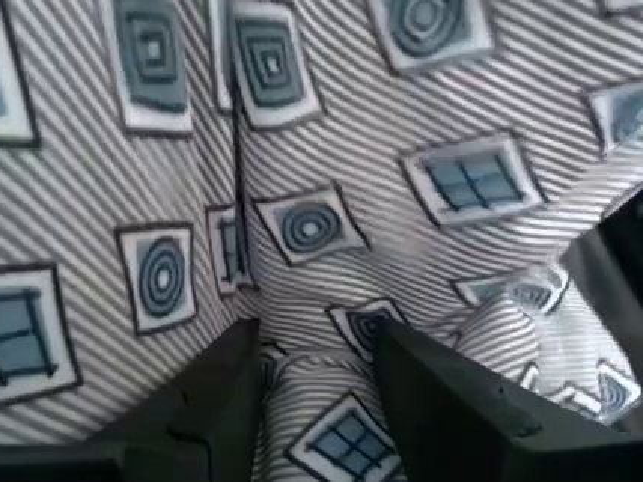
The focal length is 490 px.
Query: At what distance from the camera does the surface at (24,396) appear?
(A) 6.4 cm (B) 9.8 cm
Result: (A) 6.4 cm
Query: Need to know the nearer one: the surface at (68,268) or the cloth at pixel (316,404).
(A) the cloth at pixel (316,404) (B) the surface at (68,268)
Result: (B) the surface at (68,268)
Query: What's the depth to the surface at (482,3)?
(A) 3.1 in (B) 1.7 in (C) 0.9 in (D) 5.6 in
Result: (A) 3.1 in
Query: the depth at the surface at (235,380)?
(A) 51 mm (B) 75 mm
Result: (B) 75 mm
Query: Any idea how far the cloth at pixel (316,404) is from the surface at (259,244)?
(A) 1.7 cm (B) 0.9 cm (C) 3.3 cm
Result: (C) 3.3 cm
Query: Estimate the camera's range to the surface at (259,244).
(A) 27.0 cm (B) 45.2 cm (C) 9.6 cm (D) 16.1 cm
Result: (C) 9.6 cm
